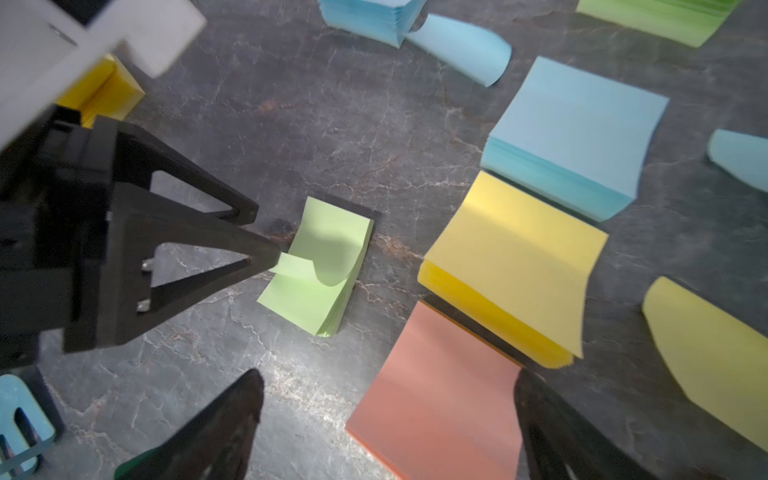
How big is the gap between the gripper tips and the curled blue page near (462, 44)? 8.6 inches
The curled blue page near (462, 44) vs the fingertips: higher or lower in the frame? higher
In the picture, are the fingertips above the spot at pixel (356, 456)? yes
